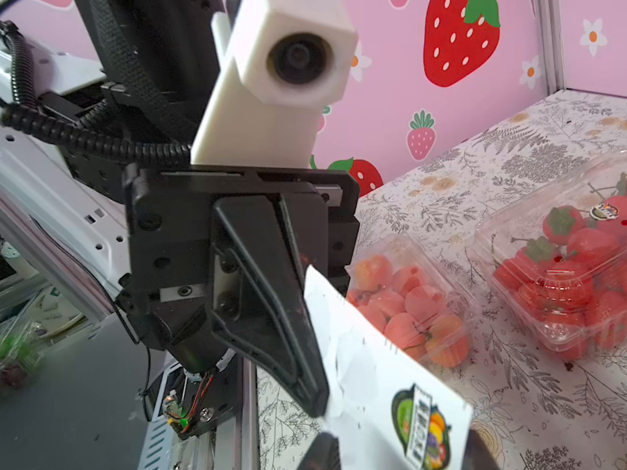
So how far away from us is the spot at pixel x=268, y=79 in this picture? 12.3 centimetres
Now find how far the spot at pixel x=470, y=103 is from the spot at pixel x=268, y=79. 76.0 centimetres
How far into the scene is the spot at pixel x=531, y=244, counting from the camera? 32.1 centimetres
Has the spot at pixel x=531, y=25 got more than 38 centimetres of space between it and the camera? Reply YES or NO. YES
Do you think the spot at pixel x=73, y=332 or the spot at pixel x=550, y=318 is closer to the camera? The spot at pixel x=550, y=318
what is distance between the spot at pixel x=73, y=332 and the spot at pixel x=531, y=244 82.0 centimetres
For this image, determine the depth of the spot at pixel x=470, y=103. 75.8 centimetres
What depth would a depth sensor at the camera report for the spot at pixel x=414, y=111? 75.1 centimetres
